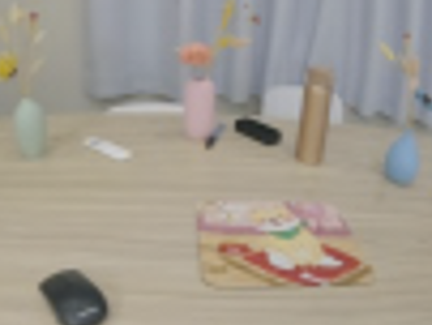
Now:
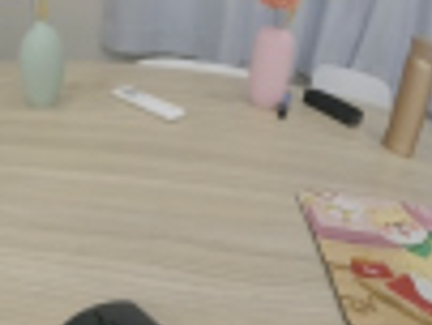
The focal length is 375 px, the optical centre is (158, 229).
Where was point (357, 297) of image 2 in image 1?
[214, 265]
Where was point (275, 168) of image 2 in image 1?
[187, 189]
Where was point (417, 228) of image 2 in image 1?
[291, 219]
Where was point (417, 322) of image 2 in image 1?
[260, 280]
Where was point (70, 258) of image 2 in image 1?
[48, 253]
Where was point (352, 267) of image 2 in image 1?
[219, 248]
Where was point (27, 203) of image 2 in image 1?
[25, 225]
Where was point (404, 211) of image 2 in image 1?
[284, 208]
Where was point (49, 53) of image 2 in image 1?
[34, 121]
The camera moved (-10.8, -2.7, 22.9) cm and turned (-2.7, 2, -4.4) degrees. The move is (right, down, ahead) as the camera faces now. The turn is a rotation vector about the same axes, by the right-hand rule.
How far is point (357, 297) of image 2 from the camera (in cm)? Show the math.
Same point in image 1: (214, 265)
Lens distortion: too large to triangulate
Estimated depth ≈ 27.6 cm
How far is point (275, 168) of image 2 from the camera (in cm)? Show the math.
Same point in image 1: (187, 189)
Lens distortion: too large to triangulate
Estimated depth ≈ 44.3 cm
